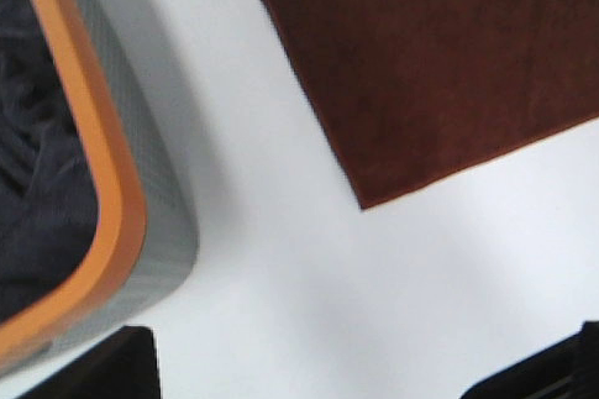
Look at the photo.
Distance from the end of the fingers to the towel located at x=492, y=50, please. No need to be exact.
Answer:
Approx. 15 inches.
